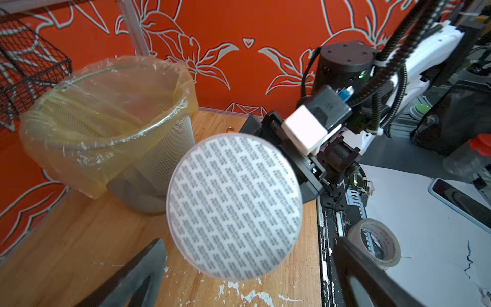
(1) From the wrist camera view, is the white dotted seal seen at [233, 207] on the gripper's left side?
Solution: Yes.
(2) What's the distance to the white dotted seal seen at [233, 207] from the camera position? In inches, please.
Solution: Roughly 4.6 inches.
